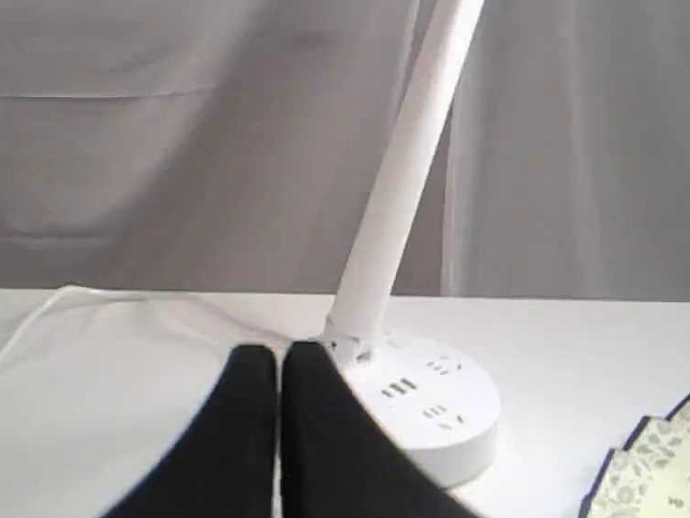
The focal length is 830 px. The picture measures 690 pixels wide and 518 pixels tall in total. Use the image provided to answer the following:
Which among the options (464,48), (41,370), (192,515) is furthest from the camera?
(41,370)

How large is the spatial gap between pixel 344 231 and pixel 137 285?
0.399 metres

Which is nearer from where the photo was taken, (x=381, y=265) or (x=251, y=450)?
(x=251, y=450)

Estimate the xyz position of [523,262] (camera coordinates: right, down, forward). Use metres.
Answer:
(0.320, 0.004, 1.540)

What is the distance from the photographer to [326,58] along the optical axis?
1414mm

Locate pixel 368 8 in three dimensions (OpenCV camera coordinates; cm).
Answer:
(3.9, -42.1, 138.3)

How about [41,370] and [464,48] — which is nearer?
[464,48]

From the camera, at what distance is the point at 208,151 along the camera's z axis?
146.0cm

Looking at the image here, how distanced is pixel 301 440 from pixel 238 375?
1.5cm

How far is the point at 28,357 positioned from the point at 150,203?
0.908m

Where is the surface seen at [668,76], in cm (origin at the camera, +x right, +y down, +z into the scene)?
(52.5, -30.1, 140.2)

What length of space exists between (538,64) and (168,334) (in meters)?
0.977

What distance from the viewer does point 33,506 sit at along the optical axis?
18.05 inches

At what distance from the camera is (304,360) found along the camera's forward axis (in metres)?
0.112

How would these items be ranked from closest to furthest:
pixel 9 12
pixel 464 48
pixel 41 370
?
1. pixel 464 48
2. pixel 41 370
3. pixel 9 12

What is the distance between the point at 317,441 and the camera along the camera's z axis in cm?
8.9

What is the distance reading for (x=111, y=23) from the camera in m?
1.375

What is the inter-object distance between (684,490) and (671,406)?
0.342 ft

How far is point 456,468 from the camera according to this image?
50.6 centimetres

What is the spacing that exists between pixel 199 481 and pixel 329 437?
1.6 cm

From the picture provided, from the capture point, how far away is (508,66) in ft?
4.668

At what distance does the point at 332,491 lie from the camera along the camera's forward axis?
79 millimetres

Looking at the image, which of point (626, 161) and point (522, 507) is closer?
point (522, 507)
